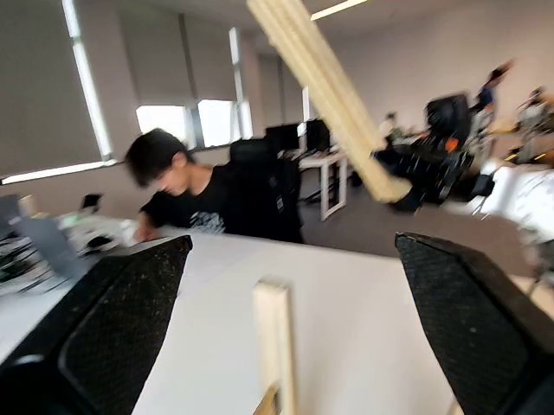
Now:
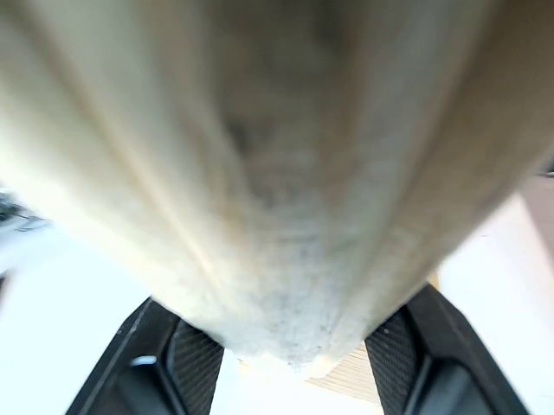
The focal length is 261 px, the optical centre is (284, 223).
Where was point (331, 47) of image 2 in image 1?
out of view
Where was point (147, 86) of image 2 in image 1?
out of view
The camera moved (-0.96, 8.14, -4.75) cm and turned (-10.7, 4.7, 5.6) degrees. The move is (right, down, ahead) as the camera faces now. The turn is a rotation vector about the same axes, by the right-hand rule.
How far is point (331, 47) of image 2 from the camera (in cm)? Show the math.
In image 1: out of view, so can't triangulate
Depth ≈ 3.2 cm
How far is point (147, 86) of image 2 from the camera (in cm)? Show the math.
In image 1: out of view, so can't triangulate
Depth ≈ 3.5 cm
